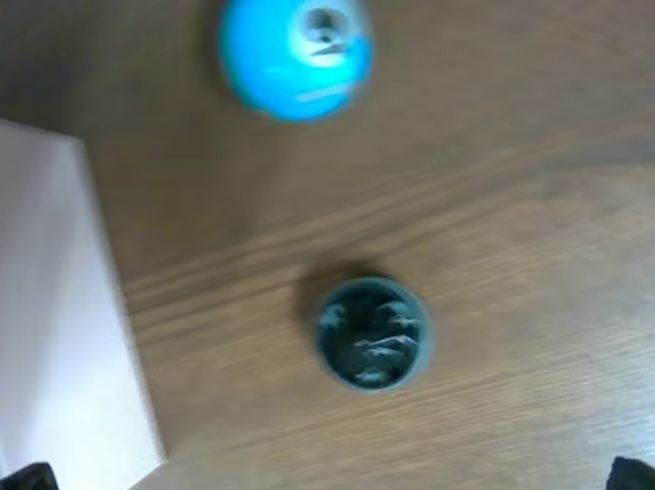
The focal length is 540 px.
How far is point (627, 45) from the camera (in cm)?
22.4
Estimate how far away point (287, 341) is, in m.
0.277
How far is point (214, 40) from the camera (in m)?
0.269
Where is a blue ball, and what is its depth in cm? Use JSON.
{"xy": [295, 42], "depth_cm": 20.3}
